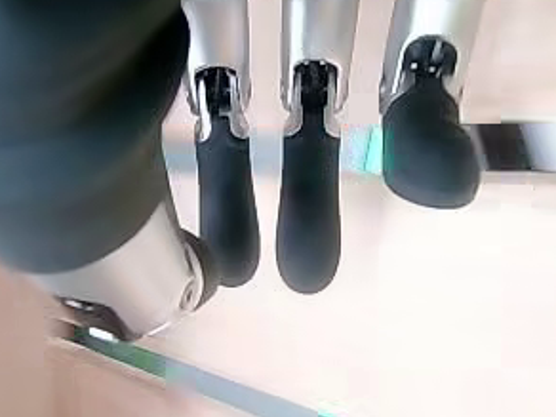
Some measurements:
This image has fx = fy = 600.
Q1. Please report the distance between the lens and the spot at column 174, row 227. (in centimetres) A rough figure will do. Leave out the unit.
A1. 10

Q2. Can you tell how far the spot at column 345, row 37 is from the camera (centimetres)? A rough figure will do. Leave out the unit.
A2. 15

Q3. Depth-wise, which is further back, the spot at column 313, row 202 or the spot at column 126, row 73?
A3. spot at column 313, row 202

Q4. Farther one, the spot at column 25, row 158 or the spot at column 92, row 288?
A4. spot at column 92, row 288

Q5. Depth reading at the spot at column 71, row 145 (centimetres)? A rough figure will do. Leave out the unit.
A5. 6

